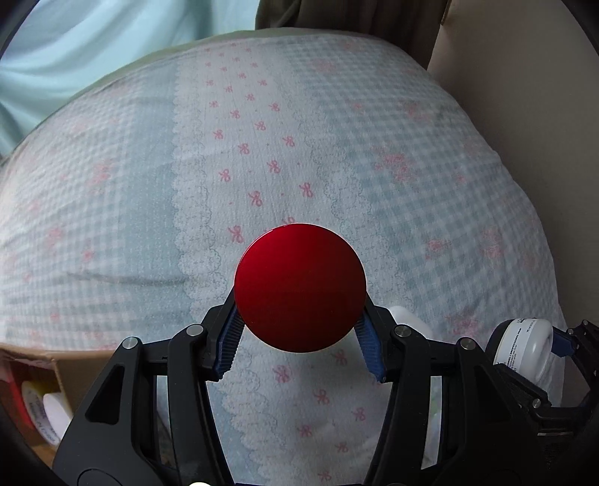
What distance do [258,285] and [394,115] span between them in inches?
11.36

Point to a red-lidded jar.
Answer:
(300, 288)

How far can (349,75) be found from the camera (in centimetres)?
29.3

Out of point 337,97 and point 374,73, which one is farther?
point 374,73

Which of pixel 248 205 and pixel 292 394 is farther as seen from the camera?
pixel 248 205

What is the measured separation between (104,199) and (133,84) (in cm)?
24.7

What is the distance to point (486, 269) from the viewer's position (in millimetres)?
193

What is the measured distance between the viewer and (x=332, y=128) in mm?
243

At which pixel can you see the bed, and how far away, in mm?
[412,187], 223 mm

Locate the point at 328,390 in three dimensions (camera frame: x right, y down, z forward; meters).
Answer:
(0.023, 0.129, 0.150)

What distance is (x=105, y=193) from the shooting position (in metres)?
0.191

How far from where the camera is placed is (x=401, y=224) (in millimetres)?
206

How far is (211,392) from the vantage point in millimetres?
142

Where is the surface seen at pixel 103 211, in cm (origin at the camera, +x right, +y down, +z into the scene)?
(-21.4, -2.0, 18.4)

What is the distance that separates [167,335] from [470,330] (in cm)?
28.3

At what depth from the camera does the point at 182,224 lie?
18.8 cm

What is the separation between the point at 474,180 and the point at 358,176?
0.570 ft

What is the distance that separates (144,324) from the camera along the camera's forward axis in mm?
153

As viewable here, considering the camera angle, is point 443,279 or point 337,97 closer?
point 443,279

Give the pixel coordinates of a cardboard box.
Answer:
(49,378)
